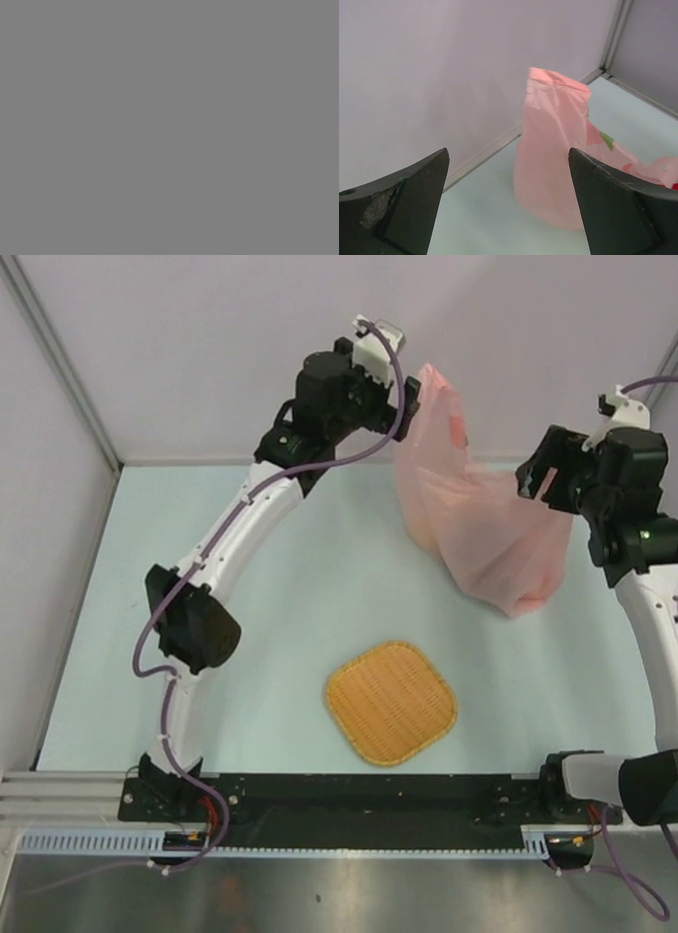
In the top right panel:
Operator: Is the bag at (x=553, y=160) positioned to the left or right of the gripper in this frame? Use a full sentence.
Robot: Relative to the end effector, the bag at (x=553, y=160) falls on the right.
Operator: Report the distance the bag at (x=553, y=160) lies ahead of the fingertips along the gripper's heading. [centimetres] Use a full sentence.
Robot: The fingertips would come level with the bag at (x=553, y=160) after a forward move of 0.5 centimetres.
